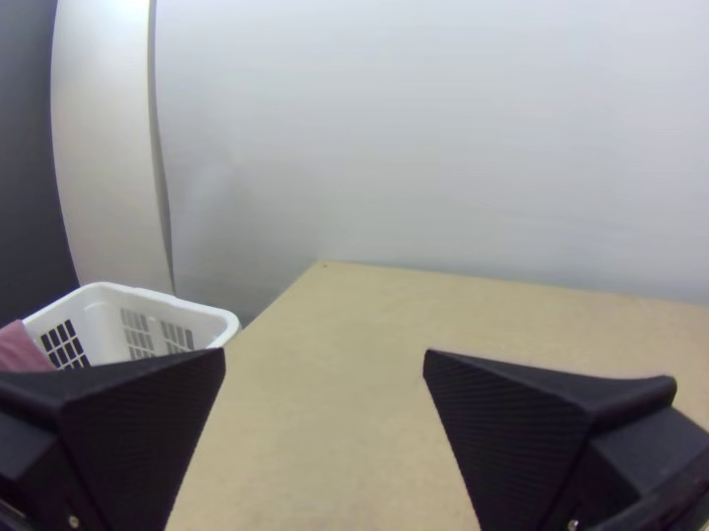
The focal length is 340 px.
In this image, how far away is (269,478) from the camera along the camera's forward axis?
0.212 meters

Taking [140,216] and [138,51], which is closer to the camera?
[138,51]

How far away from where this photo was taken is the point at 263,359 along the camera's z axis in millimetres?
355

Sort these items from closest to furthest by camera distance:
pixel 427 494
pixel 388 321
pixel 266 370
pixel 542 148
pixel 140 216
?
pixel 427 494 → pixel 266 370 → pixel 388 321 → pixel 542 148 → pixel 140 216

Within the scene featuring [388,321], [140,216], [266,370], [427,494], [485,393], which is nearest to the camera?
[485,393]

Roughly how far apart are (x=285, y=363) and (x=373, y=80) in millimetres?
451

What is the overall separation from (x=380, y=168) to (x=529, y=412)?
0.532 m

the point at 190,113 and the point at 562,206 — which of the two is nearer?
the point at 562,206

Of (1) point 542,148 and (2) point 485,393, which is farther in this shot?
(1) point 542,148

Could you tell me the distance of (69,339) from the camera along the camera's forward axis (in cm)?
46.3

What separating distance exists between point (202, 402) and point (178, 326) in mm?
467

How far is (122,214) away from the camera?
749mm

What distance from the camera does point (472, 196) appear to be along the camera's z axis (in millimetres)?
538

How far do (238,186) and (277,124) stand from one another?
14.6cm

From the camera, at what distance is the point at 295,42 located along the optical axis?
0.498m

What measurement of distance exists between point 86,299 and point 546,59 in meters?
0.943

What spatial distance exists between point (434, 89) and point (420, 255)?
0.285m

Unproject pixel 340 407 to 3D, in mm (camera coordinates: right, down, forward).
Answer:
(-11, 129, 290)

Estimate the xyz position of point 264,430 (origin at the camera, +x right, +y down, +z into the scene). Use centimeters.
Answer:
(-7.5, 14.2, 26.0)

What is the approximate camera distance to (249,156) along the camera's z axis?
595mm

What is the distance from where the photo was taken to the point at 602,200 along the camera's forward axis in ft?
1.573

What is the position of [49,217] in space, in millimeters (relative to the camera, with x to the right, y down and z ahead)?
(-997, -167, 777)

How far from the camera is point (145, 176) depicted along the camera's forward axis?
0.687m
